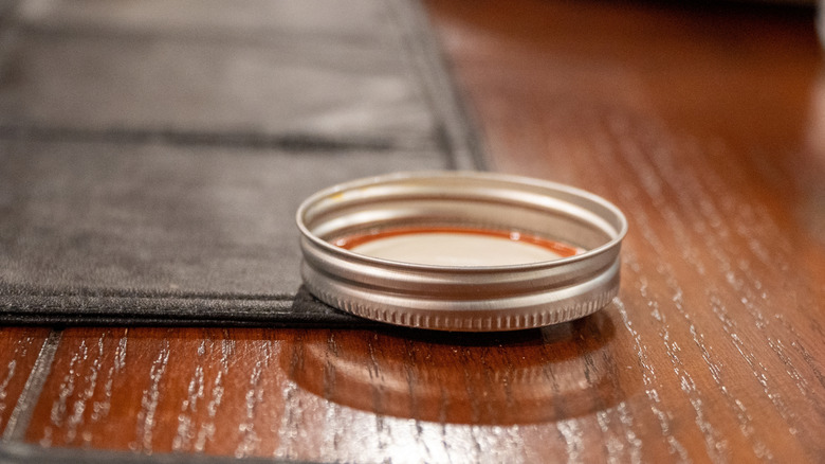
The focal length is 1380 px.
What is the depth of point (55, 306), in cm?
30.9
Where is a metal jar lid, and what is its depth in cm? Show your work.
Location: (461, 283)
Opposite edges: (303, 245), (617, 257)
Span in pixels = sqrt((617 - 303)^2 + (257 - 245)^2) = 314 px
True span: about 7.0 cm
Depth = focal length * true span / span in pixels = 1380 * 7.0 / 314 = 30.8 cm
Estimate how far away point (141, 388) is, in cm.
28.1
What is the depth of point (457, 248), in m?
0.338
